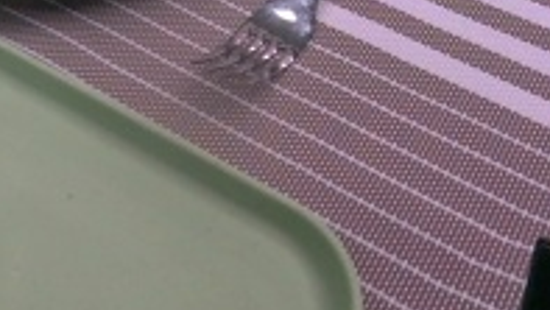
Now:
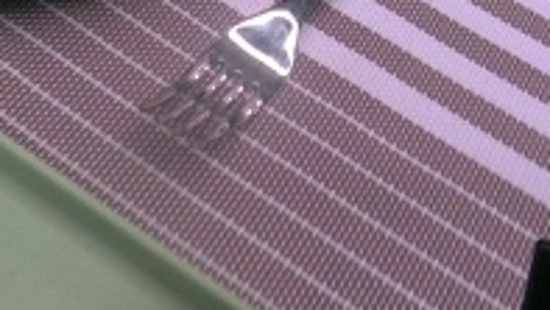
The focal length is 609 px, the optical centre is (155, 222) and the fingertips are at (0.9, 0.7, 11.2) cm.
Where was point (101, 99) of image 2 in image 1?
[159, 66]
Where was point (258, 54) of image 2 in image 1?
[284, 24]
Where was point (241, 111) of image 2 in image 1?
[275, 67]
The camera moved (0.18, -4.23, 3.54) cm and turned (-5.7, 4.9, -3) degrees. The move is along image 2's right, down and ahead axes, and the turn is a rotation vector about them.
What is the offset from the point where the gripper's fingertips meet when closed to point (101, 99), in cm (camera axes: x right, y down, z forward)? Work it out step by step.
Same point in image 1: (159, 66)
Lens distortion: small
Without the rotation = (159, 66) rotated by (5.7, -4.9, 3) degrees = (116, -2)
Disparity in y = -2 - 99 = -101 px
Pixels from centre = -2 - 222 = -224 px
Depth = (focal length * move down - pixels from centre * move ahead) / disparity = (609 * (-4.23) - (-224) * 3.54) / (-101) = (-2576.07 - (-792.96)) / (-101) = -1783.11 / (-101) = 17.7 cm
Right of the camera = (x - centre x) * depth / focal length = (101 - 155) * 17.7 / 609 = -1.6 cm
Down from the camera = (y - centre y) * depth / focal length = (99 - 222) * 17.7 / 609 = -3.6 cm
Offset = (right, down, depth) - fingertips = (-1.6, -3.6, 17.7) - (0.9, 0.7, 11.2) = (-2.5, -4.3, 6.5) cm
Is that point where the fingertips would close? no
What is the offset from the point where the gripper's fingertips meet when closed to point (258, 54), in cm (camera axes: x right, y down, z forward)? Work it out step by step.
Same point in image 1: (284, 24)
Lens distortion: small
Without the rotation = (284, 24) rotated by (5.7, -4.9, 3) degrees = (246, -36)
Disparity in y = -36 - 54 = -90 px
Pixels from centre = -36 - 222 = -258 px
Depth = (focal length * move down - pixels from centre * move ahead) / disparity = (609 * (-4.23) - (-258) * 3.54) / (-90) = (-2576.07 - (-913.32)) / (-90) = -1662.75 / (-90) = 18.5 cm
Right of the camera = (x - centre x) * depth / focal length = (258 - 155) * 18.5 / 609 = 3.1 cm
Down from the camera = (y - centre y) * depth / focal length = (54 - 222) * 18.5 / 609 = -5.1 cm
Offset = (right, down, depth) - fingertips = (3.1, -5.1, 18.5) - (0.9, 0.7, 11.2) = (2.2, -5.8, 7.3) cm
Is that point where the fingertips would close? no
